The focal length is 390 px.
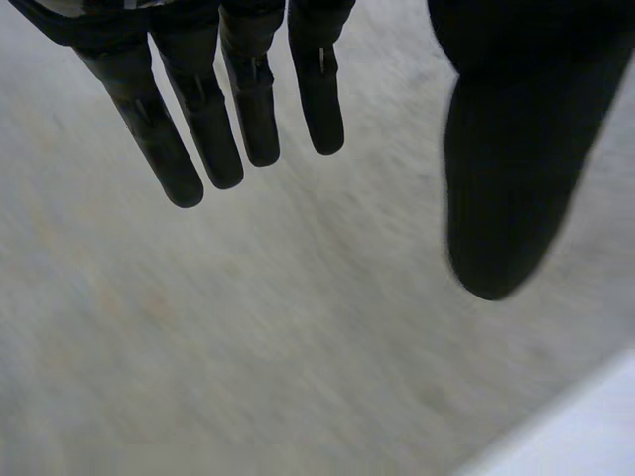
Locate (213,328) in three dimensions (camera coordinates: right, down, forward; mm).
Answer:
(-146, 122, 541)

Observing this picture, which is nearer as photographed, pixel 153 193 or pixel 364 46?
pixel 153 193

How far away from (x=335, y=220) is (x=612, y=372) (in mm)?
467

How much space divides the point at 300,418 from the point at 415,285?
0.837ft

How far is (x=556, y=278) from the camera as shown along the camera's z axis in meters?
0.630

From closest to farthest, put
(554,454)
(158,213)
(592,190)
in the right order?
(554,454) < (158,213) < (592,190)

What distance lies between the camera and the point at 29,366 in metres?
0.499

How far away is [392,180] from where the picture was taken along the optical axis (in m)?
0.637

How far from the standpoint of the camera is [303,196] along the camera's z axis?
610 mm

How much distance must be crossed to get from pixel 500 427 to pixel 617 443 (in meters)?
0.159

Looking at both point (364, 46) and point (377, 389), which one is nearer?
point (377, 389)

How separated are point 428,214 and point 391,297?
15.2cm

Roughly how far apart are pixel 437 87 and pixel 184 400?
652mm

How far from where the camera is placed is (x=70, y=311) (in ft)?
1.713

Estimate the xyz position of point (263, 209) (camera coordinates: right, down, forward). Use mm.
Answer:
(-84, -48, 596)

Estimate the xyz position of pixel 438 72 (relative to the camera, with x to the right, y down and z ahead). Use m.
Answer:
(0.219, -0.308, 0.708)

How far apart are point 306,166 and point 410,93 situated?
23.9 cm

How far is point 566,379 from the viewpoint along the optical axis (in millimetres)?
588

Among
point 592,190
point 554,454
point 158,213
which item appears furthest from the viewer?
point 592,190

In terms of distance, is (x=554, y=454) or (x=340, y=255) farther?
(x=340, y=255)

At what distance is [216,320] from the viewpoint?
1.786 ft

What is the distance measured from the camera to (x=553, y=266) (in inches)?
25.01

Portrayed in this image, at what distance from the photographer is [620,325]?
2.043 feet
